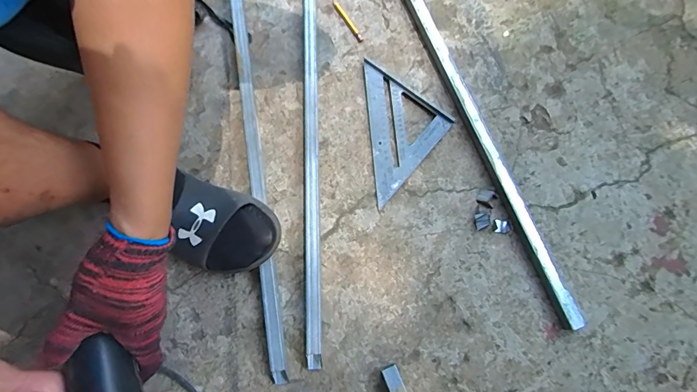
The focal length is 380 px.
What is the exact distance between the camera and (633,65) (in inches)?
24.10

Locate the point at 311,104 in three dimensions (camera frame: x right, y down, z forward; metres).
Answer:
(-0.057, -0.143, 0.589)

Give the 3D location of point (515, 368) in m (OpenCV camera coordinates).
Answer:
(0.217, 0.223, 0.492)

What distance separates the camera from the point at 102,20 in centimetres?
27.6

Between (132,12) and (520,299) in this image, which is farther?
(520,299)

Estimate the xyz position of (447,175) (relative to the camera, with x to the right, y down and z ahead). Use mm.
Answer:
(149, -31, 570)

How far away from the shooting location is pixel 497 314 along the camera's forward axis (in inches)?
20.13

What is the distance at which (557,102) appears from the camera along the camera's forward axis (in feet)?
1.955

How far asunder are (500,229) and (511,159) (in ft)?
0.364

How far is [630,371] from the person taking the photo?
0.484 m

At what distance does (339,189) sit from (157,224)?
0.286 metres

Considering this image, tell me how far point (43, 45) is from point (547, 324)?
2.622 ft

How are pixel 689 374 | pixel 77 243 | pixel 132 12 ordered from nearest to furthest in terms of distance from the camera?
pixel 132 12 < pixel 689 374 < pixel 77 243

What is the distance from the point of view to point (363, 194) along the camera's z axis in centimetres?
56.8

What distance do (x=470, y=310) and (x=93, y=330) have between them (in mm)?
429

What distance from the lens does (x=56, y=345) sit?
12.50 inches

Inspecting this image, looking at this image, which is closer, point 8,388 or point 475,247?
point 8,388

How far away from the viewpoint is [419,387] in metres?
0.491

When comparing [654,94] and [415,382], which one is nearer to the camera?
[415,382]

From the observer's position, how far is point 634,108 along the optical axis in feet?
1.914

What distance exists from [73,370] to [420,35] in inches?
24.81

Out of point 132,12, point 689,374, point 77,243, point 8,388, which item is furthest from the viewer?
point 77,243

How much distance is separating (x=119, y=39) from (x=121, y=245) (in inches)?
6.43
